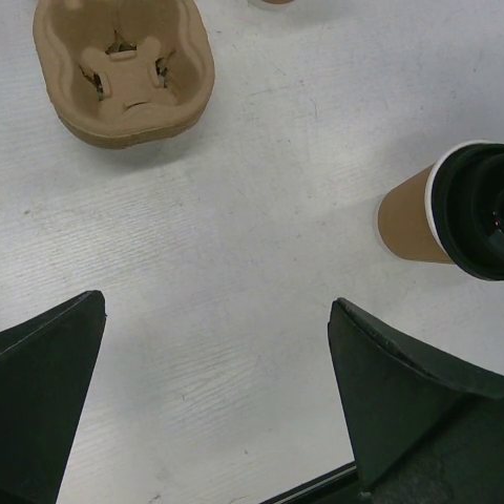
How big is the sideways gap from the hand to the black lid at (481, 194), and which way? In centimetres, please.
15.7 cm to the right, approximately.
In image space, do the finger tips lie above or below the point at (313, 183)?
In the picture, the finger tips are below the point at (313, 183).
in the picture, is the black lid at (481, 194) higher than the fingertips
Yes.
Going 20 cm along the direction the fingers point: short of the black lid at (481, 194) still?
no
